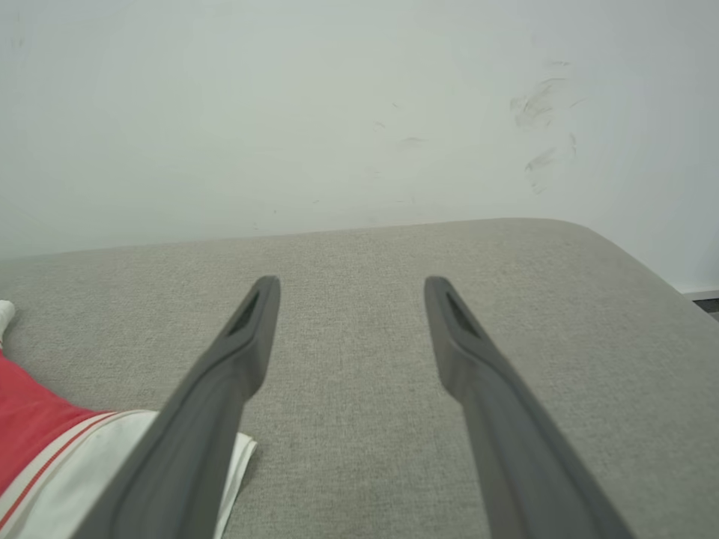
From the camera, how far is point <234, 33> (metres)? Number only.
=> 0.480
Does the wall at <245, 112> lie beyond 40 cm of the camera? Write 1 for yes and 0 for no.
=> 1
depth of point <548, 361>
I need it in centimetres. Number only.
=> 26.3
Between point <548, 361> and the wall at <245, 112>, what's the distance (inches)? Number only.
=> 19.8
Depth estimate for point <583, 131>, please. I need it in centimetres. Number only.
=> 57.6
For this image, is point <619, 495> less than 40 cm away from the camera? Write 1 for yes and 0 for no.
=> 1
